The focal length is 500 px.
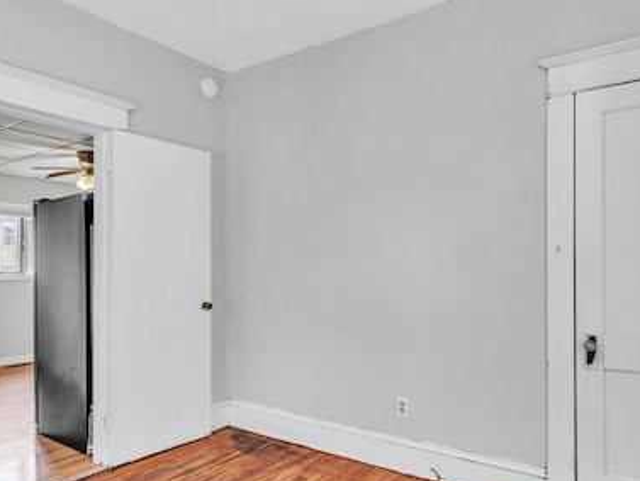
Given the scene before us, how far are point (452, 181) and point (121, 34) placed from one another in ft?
7.48

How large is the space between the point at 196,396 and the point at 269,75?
243 centimetres

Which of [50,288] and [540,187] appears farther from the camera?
[50,288]

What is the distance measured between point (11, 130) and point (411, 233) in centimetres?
376

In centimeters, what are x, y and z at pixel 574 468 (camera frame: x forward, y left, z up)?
(253, -127, -115)

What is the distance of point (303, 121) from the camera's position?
11.8 feet

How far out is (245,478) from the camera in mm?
2908

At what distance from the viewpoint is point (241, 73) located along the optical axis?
395 centimetres

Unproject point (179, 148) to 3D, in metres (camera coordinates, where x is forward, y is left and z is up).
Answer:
(3.48, 0.99, 0.63)

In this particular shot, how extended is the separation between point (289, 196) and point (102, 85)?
1412mm

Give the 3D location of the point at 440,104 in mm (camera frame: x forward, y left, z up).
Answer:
(3037, -700, 791)

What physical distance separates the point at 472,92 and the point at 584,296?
1261 millimetres

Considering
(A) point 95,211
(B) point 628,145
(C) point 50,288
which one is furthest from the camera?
(C) point 50,288

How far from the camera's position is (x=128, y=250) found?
3.14m

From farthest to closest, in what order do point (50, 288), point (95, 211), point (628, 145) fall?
1. point (50, 288)
2. point (95, 211)
3. point (628, 145)

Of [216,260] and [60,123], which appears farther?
[216,260]

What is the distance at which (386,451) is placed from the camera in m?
3.10

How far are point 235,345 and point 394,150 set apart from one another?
1.93 metres

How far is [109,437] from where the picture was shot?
3.00 metres

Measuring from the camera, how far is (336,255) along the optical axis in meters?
3.41

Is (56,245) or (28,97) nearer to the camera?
(28,97)

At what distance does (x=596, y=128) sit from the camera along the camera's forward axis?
259 cm

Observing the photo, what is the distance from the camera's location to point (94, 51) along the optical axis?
307 centimetres
